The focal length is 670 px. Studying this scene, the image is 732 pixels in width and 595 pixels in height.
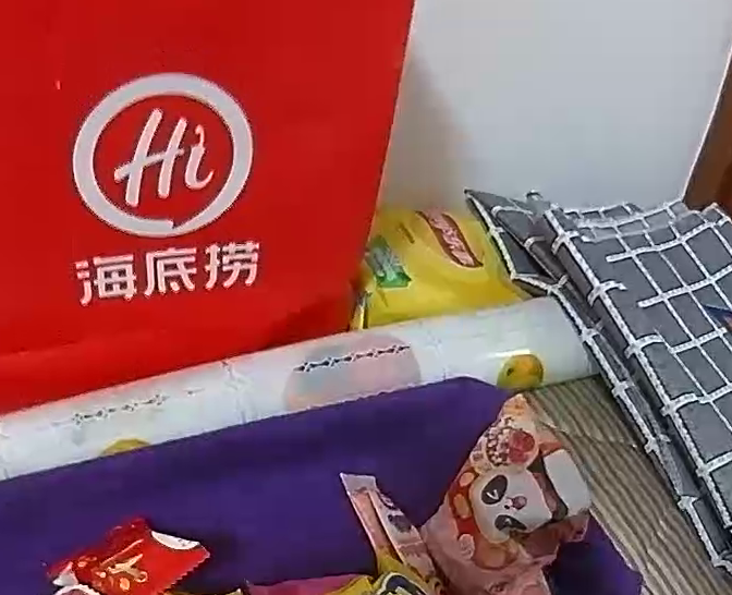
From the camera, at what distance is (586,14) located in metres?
0.493

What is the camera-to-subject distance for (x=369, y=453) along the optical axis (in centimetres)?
36.0

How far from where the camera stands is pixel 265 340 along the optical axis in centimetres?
38.7

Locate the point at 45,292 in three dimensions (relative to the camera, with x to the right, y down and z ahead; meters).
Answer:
(-0.160, -0.007, 0.312)

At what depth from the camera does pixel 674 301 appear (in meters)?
0.492

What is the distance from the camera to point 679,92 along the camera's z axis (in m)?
0.587

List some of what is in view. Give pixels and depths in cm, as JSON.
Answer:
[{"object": "red bag", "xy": [161, 165], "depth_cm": 30.1}]

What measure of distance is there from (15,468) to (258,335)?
157 mm

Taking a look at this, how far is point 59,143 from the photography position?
0.271 m

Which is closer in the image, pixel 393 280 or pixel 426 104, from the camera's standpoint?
pixel 393 280

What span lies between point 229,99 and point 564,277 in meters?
0.273

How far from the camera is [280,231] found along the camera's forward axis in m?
0.349

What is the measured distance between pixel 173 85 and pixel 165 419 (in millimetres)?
161

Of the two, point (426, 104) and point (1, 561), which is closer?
point (1, 561)

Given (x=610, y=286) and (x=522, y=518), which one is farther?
(x=610, y=286)

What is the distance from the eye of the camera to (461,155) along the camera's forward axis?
1.730 feet

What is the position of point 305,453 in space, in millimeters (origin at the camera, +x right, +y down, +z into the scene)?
(-31, 82, 345)

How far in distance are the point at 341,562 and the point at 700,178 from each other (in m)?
0.576
